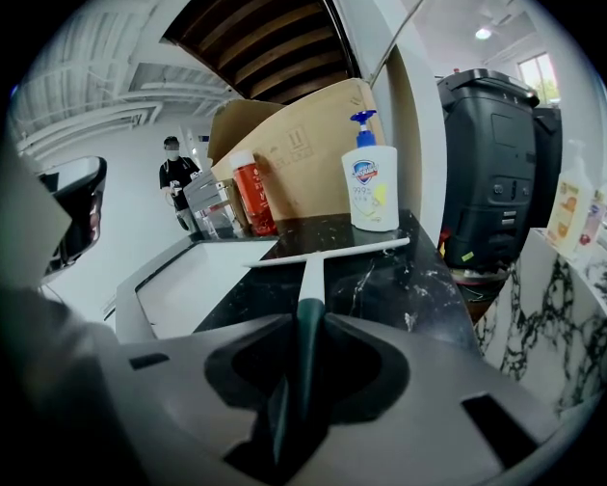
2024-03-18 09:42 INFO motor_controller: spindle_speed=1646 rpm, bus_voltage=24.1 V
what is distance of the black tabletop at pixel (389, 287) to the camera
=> 0.138m
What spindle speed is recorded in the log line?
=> 1646 rpm
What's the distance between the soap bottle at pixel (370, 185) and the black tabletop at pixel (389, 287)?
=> 0.159m
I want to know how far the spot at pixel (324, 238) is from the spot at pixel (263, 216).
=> 0.178m
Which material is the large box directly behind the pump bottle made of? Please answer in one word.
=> Cardboard
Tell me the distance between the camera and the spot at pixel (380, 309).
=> 0.121m
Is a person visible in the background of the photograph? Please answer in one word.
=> Yes
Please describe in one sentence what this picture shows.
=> A wide-angle view shows a gripper holding a squeegee over a black countertop with bottles and a cardboard box, while a person stands in the background.
